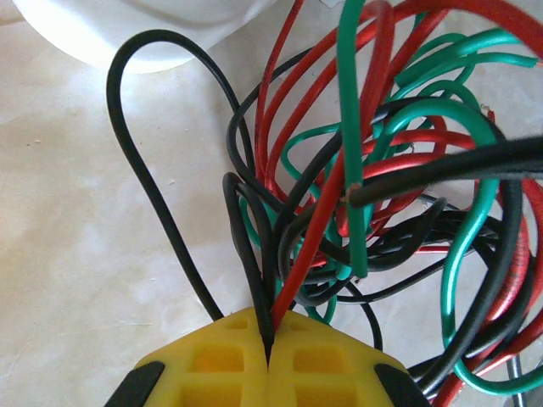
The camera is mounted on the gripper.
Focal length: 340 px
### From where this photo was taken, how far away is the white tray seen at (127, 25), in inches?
I'd estimate 5.2 in.

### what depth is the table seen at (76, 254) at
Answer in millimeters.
Maybe 117 mm.

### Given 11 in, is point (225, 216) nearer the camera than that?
yes

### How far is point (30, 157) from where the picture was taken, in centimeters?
11.8 cm or so.

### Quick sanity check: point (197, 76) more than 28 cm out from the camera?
no

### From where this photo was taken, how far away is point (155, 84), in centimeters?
Point (155, 84) sits about 13.6 cm away.

